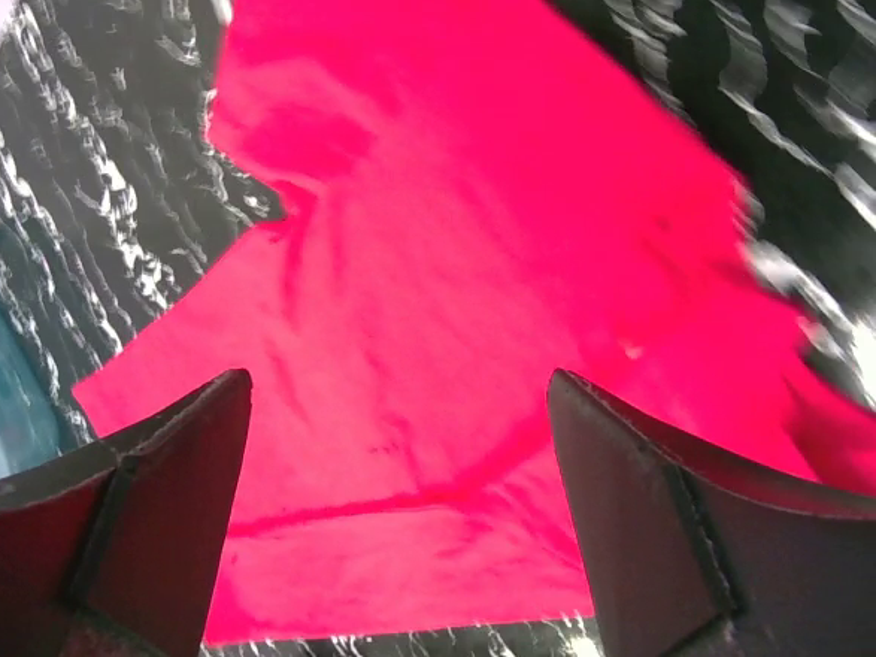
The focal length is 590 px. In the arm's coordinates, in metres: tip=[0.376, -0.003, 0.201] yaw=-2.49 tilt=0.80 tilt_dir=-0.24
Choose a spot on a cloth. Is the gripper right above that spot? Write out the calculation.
Cloth: at (506, 220)
Where the gripper would land: (596, 257)
Error right in the picture ≈ -0.050 m
Error up in the picture ≈ 0.015 m
Picture right, in the arm's axes = (cos(yaw), sin(yaw)) = (cos(-2.49), sin(-2.49)) = (-0.795, -0.606)
Picture up, in the arm's axes = (-sin(yaw), cos(yaw)) = (0.606, -0.795)
Move = error right × picture right + error up × picture up = -0.050 × (-0.795, -0.606) + 0.015 × (0.606, -0.795) = (0.049, 0.018) m
New position = tip + move = (0.376, -0.003) + (0.049, 0.018) = (0.425, 0.015) m
Length of the move = √(0.049² + 0.018²) = 0.052 m
Lined up (within 0.02 m)? 0.052 ≥ 0.02, so no
